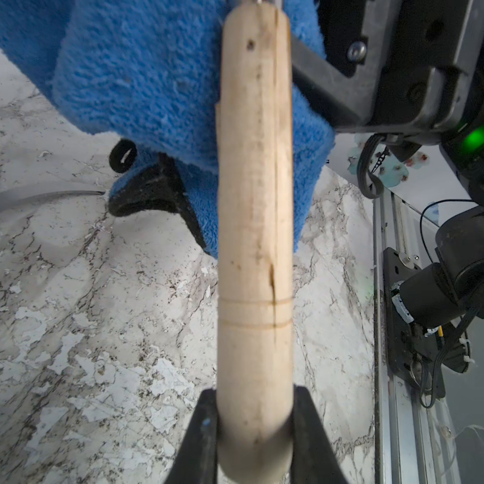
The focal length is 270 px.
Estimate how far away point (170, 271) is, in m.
0.251
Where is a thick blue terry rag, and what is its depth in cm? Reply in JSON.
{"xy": [123, 63], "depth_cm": 7.4}
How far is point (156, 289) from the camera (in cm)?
23.6
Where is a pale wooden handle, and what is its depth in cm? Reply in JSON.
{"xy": [268, 268], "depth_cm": 6.4}
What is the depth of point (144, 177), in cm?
12.7
